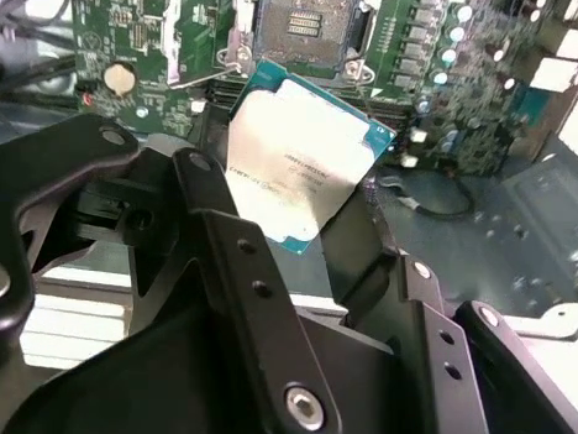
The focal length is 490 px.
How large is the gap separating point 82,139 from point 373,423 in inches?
2.91

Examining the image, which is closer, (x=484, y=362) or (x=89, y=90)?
(x=484, y=362)

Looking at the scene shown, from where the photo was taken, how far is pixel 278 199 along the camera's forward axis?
15.1 cm

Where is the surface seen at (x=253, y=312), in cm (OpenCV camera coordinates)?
(-0.5, 1.4, 7.3)

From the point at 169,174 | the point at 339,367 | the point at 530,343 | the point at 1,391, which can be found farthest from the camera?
the point at 530,343

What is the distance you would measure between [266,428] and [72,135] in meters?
0.07

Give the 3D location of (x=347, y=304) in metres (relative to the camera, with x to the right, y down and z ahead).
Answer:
(0.015, 0.023, 0.133)

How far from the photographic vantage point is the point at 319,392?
6.7 cm

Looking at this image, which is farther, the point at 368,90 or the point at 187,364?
the point at 368,90

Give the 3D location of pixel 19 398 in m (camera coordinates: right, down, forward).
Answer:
(-0.034, 0.023, 0.060)

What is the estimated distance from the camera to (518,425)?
0.322 ft

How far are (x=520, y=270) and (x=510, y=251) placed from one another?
0.051ft

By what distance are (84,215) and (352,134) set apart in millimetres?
77

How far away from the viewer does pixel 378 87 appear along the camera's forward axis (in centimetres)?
32.6

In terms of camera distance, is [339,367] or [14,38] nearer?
[339,367]

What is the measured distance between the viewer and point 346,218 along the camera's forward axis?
151 millimetres

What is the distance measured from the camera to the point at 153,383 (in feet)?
0.21

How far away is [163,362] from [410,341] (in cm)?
4.9

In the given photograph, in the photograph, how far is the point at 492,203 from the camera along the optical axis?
1.063 feet

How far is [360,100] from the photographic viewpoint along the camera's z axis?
329 millimetres

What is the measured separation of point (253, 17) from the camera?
0.29 meters

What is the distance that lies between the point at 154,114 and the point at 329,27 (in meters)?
0.13

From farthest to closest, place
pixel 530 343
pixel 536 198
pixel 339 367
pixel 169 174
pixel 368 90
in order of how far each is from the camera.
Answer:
pixel 368 90, pixel 536 198, pixel 530 343, pixel 169 174, pixel 339 367
